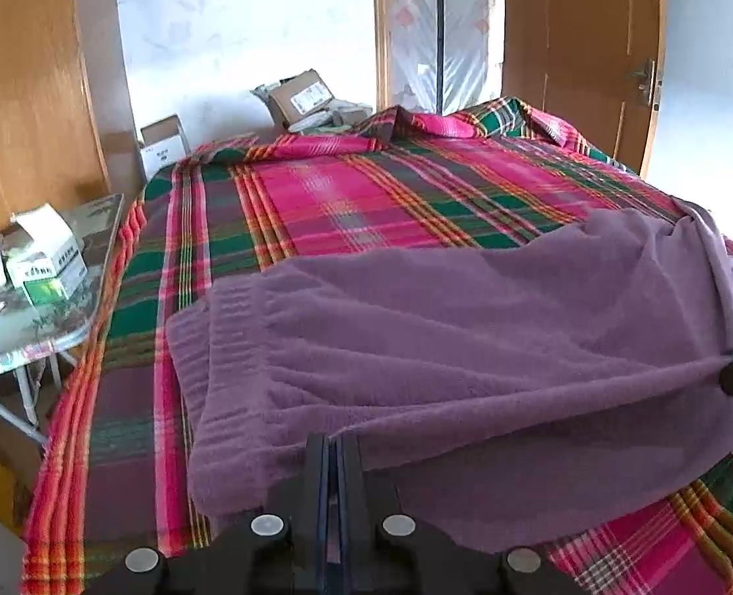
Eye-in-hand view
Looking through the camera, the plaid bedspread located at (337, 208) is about 37 cm away.
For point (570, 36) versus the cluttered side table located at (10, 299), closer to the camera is the cluttered side table located at (10, 299).
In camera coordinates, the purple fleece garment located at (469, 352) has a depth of 18 cm.
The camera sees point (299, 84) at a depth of 128 cm.
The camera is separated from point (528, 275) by 24 cm.
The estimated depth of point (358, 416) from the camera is 14 cm.
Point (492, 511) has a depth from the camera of 13 cm.
